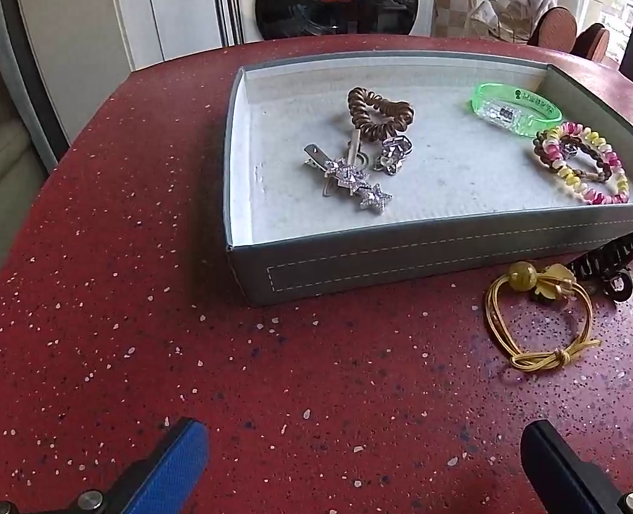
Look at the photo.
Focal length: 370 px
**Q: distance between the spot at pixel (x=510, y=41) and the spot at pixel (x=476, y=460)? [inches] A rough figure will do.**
42 in.

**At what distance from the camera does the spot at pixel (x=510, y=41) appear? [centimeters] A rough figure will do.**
79 cm.

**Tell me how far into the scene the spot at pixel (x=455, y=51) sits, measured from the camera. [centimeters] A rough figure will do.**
39 cm.

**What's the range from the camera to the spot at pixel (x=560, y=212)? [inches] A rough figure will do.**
5 in.

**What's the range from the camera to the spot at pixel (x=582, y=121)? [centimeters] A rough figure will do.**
25 cm.

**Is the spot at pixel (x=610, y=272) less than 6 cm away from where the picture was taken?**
No.

